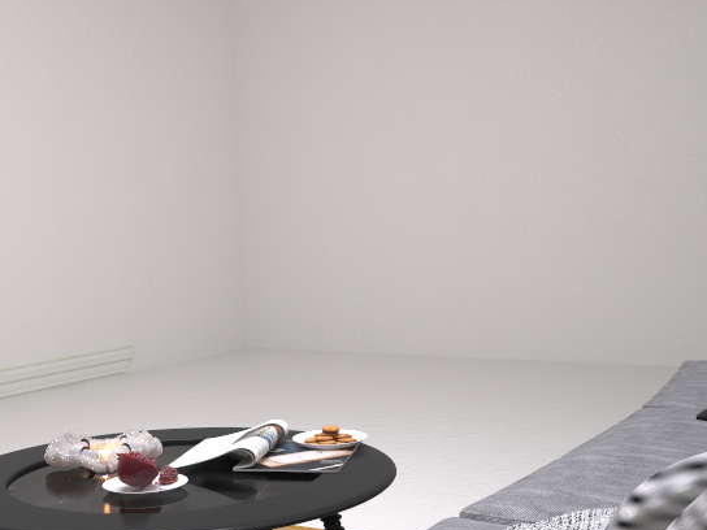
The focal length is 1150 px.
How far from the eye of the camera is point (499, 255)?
713 centimetres

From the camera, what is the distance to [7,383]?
20.4 feet

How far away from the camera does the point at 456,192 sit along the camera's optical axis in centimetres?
725

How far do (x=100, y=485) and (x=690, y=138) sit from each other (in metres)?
4.97

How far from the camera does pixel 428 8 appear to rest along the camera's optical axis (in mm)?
7273

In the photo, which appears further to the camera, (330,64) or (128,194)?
(330,64)

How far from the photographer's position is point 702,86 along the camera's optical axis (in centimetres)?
646

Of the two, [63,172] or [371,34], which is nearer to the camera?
[63,172]

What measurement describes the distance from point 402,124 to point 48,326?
2578 mm

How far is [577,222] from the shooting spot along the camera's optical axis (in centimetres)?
687

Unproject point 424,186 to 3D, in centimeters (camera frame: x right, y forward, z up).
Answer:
(45, 737, 50)

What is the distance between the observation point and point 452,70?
7213mm

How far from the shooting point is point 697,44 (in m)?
6.45

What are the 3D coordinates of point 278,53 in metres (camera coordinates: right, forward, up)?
(-0.51, 7.87, 1.45)

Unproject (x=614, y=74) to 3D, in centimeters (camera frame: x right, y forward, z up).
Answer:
(149, 670, 109)

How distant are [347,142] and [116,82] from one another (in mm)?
1584

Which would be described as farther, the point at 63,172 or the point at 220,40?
the point at 220,40

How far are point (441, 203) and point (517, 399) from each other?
76.2 inches

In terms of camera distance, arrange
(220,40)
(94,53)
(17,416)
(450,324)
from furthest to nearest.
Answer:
(220,40), (450,324), (94,53), (17,416)

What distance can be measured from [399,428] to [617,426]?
240cm

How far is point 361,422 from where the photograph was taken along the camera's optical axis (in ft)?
17.1

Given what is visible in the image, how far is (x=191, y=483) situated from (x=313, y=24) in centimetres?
580

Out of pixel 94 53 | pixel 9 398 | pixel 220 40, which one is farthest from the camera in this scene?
pixel 220 40
